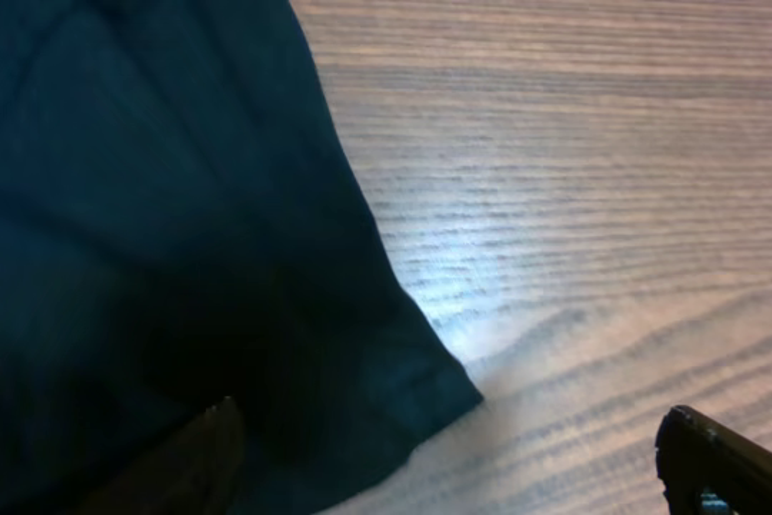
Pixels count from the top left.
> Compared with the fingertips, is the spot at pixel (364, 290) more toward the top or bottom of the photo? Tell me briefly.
The spot at pixel (364, 290) is closer to the top edge than the fingertips.
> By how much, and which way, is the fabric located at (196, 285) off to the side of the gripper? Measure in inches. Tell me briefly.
Estimate: 3.0 inches to the left.
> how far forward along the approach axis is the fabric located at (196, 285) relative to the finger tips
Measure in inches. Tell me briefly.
About 2.0 inches along the axis.
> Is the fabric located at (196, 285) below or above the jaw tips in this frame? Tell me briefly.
The fabric located at (196, 285) appears above the jaw tips in the frame.
